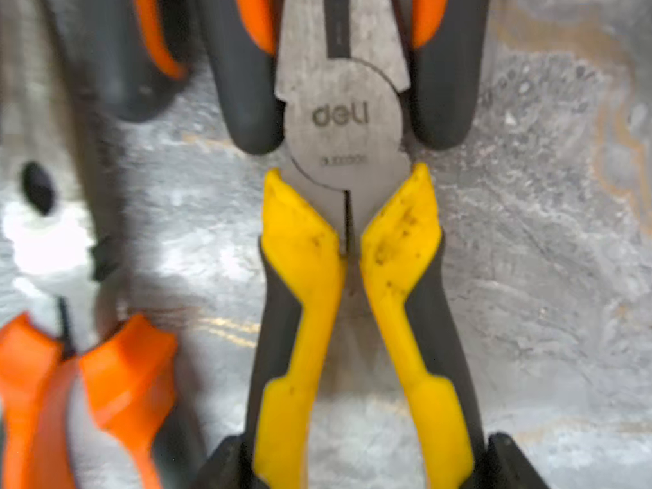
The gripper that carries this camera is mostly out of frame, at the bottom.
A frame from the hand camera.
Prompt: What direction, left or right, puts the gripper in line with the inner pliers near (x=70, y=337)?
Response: left

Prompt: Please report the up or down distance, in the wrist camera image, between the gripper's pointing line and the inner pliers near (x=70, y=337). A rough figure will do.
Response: up 0.02 m

